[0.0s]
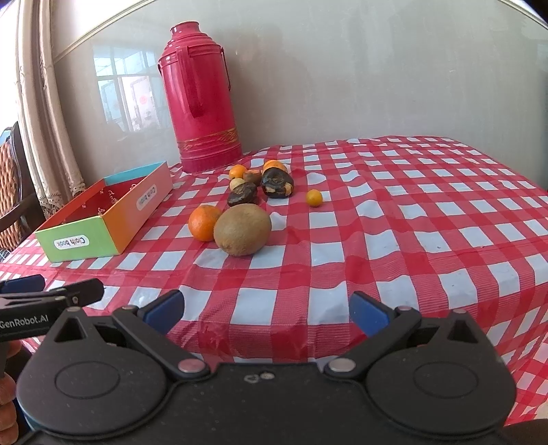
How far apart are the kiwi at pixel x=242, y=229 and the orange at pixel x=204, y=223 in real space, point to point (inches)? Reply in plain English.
A string stretched from the kiwi at pixel x=242, y=229 to the orange at pixel x=204, y=223 would measure 2.3 inches.
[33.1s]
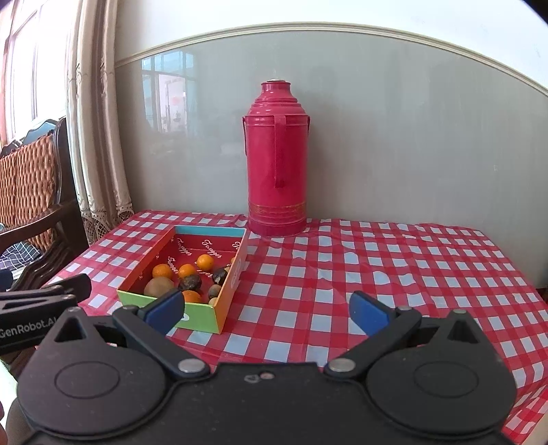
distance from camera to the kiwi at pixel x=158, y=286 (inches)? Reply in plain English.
The z-distance from the camera to the kiwi at pixel x=158, y=286 is 14.4 inches.
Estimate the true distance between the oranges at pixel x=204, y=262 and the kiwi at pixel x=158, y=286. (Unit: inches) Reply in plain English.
Going straight from the oranges at pixel x=204, y=262 to the kiwi at pixel x=158, y=286 covers 4.4 inches.
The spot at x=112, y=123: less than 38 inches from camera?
yes
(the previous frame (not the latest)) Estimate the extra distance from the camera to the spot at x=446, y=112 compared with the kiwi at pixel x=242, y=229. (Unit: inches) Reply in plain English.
The additional distance from the camera to the spot at x=446, y=112, beyond the kiwi at pixel x=242, y=229, is 11.6 inches.
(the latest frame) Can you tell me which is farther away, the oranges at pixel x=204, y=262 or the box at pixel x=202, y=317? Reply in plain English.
Between the oranges at pixel x=204, y=262 and the box at pixel x=202, y=317, the greater distance from the camera belongs to the oranges.
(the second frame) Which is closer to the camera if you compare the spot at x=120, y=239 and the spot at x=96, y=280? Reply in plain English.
Of the spot at x=96, y=280 and the spot at x=120, y=239, the one nearer the lens is the spot at x=96, y=280.
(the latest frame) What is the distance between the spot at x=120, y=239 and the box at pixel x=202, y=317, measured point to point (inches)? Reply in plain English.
From the spot at x=120, y=239 to the box at pixel x=202, y=317 it is 16.3 inches.
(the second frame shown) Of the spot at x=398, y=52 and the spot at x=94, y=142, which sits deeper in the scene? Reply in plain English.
Of the spot at x=398, y=52 and the spot at x=94, y=142, the more remote from the camera is the spot at x=94, y=142.
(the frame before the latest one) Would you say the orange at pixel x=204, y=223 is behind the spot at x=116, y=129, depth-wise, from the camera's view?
no
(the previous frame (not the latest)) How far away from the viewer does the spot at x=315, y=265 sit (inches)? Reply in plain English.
In camera coordinates, the spot at x=315, y=265 has a depth of 8.2 inches.
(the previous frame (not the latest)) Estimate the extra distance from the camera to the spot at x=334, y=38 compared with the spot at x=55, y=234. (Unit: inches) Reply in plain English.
The spot at x=334, y=38 is more remote from the camera than the spot at x=55, y=234 by 8.5 inches.
